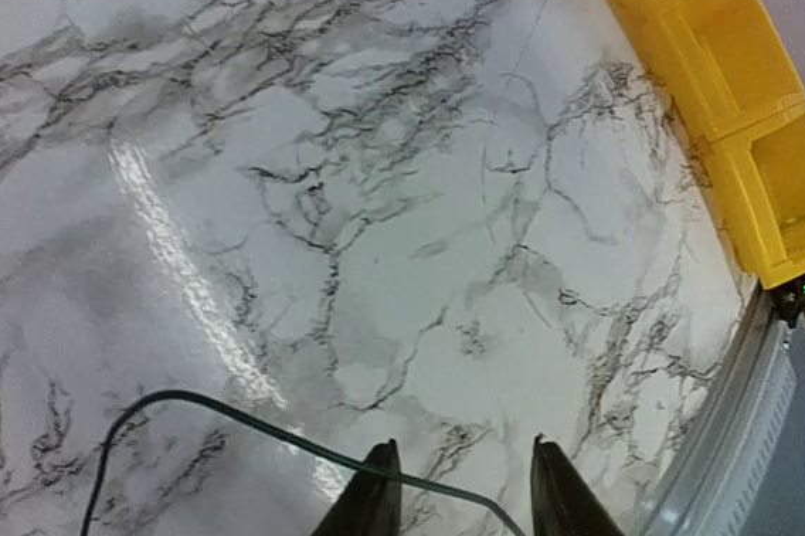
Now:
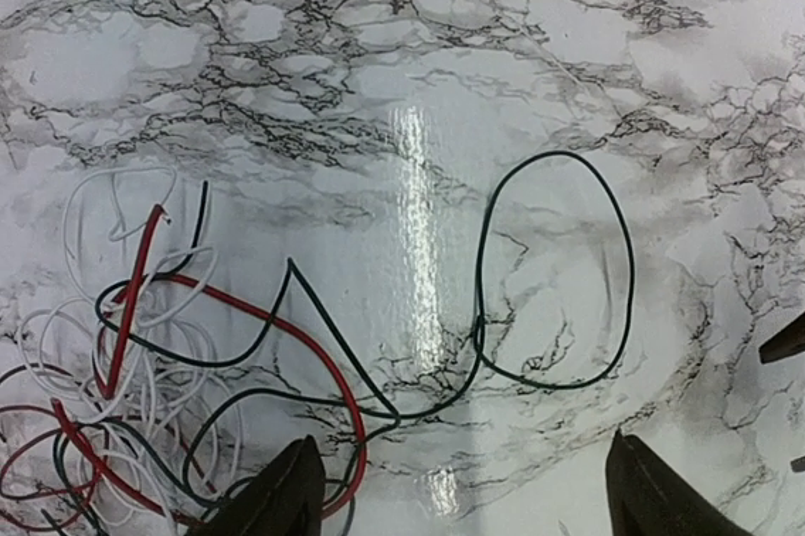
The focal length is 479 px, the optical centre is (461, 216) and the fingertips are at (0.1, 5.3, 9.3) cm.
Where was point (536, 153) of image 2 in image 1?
out of view
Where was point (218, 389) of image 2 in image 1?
out of view
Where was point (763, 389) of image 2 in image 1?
[396, 338]
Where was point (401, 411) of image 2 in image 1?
out of view
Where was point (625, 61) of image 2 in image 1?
[59, 26]
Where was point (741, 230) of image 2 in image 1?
[269, 152]
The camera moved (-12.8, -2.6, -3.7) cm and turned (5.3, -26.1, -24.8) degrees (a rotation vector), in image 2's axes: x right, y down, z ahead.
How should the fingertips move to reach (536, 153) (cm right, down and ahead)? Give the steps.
Match in image 1: out of view, so can't triangulate
Depth by eye ≈ 20.6 cm
Right of the camera = (x - centre x) · depth / focal length = (536 - 461) · 20.6 / 479 = 3.2 cm
Down from the camera = (y - centre y) · depth / focal length = (153 - 216) · 20.6 / 479 = -2.7 cm
From the fingertips = (right, down, depth) - fingertips = (3.2, -2.7, 20.6) - (0.1, 5.3, 9.3) = (3.1, -8.0, 11.3) cm
Between the fingers? no
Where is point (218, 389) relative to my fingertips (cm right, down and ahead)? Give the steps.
Match in image 1: out of view, so can't triangulate
Depth by eye ≈ 15.8 cm
Right of the camera ≈ -9.2 cm
Down from the camera ≈ 6.5 cm
From the fingertips = (right, down, depth) - fingertips = (-9.2, 6.5, 15.8) - (0.1, 5.3, 9.3) = (-9.3, 1.2, 6.5) cm
Between the fingers? no
